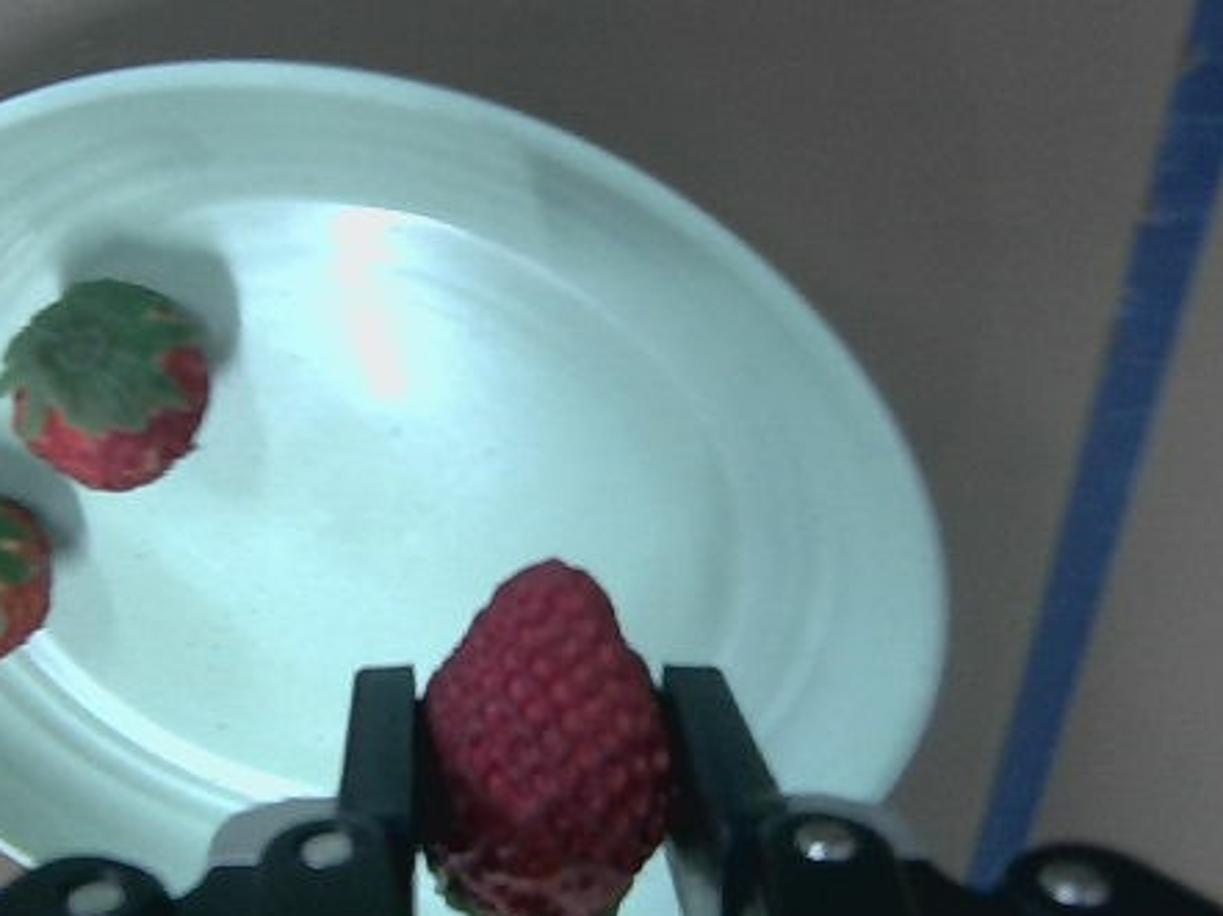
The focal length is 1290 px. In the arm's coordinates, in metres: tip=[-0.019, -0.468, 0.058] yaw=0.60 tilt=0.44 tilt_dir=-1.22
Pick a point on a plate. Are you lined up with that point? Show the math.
Plate: pixel (493, 352)
Spot straight below the gripper: (544, 730)
Error right in the image: about -0.012 m
Error up in the image: about 0.012 m
Image right, in the arm's axes = (cos(yaw), sin(yaw)) = (cos(0.60), sin(0.60)) = (0.825, 0.565)
Image up, in the arm's axes = (-sin(yaw), cos(yaw)) = (-0.565, 0.825)
Move = error right * image right + error up * image up = -0.012 * (0.825, 0.565) + 0.012 * (-0.565, 0.825) = (-0.017, 0.003) m
New position = tip + move = (-0.019, -0.468) + (-0.017, 0.003) = (-0.036, -0.465) m
Distance to move = sqrt((-0.017)^2 + 0.003^2) = 0.017 m
Lined up (within 0.02 m)? 0.017 < 0.02, so yes
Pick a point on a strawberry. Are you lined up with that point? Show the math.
Strawberry: pixel (543, 709)
Spot straight below the gripper: (544, 730)
Error right in the image: about 0.001 m
Error up in the image: about 0.021 m
Image right, in the arm's axes = (cos(yaw), sin(yaw)) = (cos(0.60), sin(0.60)) = (0.825, 0.565)
Image up, in the arm's axes = (-sin(yaw), cos(yaw)) = (-0.565, 0.825)
Move = error right * image right + error up * image up = 0.001 * (0.825, 0.565) + 0.021 * (-0.565, 0.825) = (-0.011, 0.018) m
New position = tip + move = (-0.019, -0.468) + (-0.011, 0.018) = (-0.030, -0.450) m
Distance to move = sqrt((-0.011)^2 + 0.018^2) = 0.021 m
Lined up (within 0.02 m)? 0.021 >= 0.02, so no
